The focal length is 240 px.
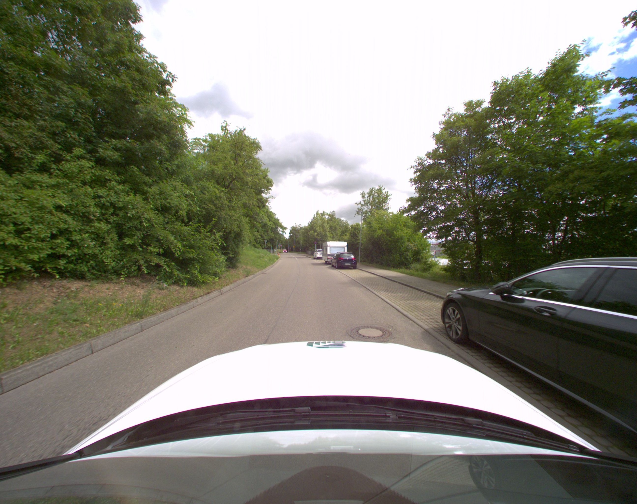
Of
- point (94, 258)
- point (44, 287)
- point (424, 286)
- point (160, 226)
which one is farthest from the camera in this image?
point (424, 286)

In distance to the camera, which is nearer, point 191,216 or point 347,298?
point 347,298

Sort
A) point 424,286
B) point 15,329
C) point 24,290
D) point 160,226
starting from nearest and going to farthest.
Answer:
1. point 15,329
2. point 24,290
3. point 160,226
4. point 424,286

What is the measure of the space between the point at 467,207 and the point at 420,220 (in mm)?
3312

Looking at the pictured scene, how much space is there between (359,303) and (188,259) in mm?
6483

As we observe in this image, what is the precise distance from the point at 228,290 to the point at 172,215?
10.9 feet

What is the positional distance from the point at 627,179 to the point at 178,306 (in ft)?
36.8

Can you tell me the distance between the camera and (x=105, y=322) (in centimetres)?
446

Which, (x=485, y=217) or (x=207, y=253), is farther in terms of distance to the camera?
(x=485, y=217)

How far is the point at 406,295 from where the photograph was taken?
8.16 meters

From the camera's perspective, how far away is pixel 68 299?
4694 mm

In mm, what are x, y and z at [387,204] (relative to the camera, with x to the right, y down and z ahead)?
(18005, -12799, 66464)

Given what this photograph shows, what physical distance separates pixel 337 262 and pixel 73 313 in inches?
658

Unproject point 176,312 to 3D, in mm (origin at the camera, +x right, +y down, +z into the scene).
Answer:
(-3618, 1515, 5883)

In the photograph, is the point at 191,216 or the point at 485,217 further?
the point at 485,217

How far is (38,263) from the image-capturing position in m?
4.75

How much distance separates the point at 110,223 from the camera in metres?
6.02

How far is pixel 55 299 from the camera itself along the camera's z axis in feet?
15.1

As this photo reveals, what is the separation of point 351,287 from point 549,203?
23.6 feet

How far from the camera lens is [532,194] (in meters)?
8.13

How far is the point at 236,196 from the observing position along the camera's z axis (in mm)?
10797

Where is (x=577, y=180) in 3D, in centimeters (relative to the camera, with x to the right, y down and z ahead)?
(672, -183, 630)

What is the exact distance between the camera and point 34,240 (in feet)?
15.2
